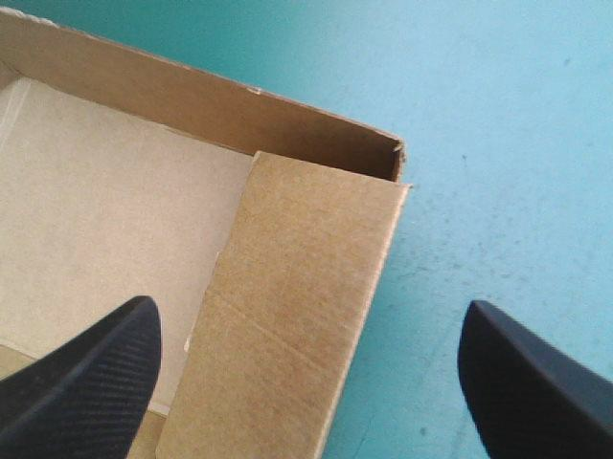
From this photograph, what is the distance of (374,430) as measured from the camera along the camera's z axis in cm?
29.5

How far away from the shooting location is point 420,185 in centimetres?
31.0

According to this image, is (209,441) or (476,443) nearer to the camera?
(209,441)

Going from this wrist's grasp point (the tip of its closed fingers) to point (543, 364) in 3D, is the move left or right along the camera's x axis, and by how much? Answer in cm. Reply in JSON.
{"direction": "right", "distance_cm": 4.3}

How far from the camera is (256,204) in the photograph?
0.787 feet

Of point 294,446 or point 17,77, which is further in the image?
point 17,77

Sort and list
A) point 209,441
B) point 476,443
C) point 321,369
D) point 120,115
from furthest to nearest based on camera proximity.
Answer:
point 120,115
point 476,443
point 209,441
point 321,369

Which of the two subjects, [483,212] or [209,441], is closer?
[209,441]

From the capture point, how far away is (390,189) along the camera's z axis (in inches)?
7.50

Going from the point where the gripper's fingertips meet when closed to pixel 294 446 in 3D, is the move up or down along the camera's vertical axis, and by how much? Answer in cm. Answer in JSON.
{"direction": "down", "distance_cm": 6.7}

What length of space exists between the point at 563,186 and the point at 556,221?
0.073 feet

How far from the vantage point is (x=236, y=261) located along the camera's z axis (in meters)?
0.241

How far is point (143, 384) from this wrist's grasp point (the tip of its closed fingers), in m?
0.042

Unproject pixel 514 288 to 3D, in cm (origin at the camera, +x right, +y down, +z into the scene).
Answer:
(13.0, 5.0, 29.6)

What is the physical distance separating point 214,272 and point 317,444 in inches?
3.95

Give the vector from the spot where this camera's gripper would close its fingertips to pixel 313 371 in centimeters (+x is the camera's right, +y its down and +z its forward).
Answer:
(0.2, 3.7, 7.6)

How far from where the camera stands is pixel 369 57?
325 mm

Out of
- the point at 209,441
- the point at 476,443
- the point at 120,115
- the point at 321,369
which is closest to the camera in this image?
the point at 321,369

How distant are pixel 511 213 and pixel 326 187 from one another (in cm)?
15.1

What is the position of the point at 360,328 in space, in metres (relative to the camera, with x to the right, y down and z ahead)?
(0.022, 0.049, 0.190)

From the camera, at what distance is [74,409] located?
8.1cm

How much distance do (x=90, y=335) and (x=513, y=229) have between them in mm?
268

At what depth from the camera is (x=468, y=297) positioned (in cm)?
29.8

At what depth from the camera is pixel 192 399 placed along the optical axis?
0.796 ft

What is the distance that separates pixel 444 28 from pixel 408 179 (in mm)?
106

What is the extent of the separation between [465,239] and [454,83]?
0.104 m

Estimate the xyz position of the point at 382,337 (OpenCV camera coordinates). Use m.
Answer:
(0.049, 0.083, 0.301)
